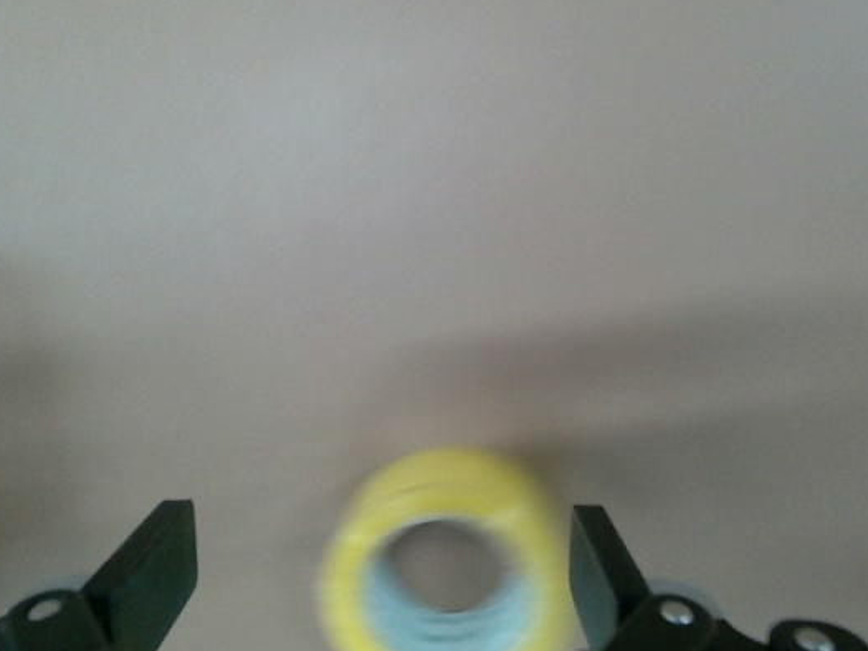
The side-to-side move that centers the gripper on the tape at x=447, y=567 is 20 millimetres to the right.
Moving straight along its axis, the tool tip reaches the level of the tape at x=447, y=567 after 159 millimetres.
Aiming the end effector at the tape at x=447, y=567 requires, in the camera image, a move down.
